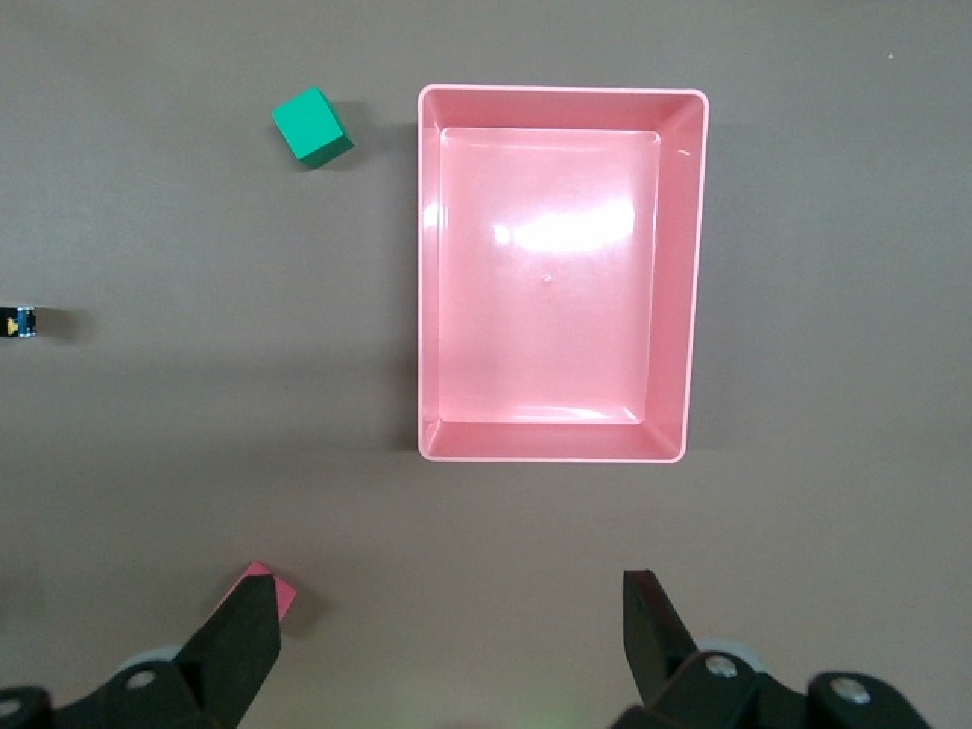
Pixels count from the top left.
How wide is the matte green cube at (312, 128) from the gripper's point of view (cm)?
roughly 5.2 cm
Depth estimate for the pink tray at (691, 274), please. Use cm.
The depth is 52.2 cm.
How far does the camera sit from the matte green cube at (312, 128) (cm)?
I'd say 52.7 cm.
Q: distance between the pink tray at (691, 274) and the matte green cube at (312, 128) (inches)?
Close to 14.4 in.
